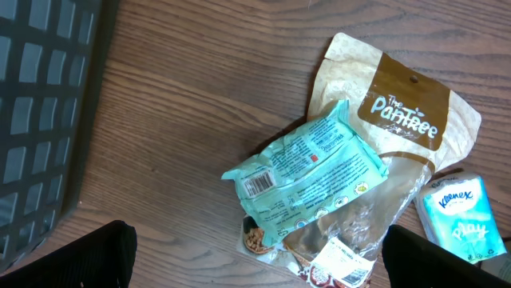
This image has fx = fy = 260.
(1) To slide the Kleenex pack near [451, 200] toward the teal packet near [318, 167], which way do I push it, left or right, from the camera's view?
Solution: Left
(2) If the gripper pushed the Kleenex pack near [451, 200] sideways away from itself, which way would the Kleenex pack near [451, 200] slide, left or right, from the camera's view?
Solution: Right
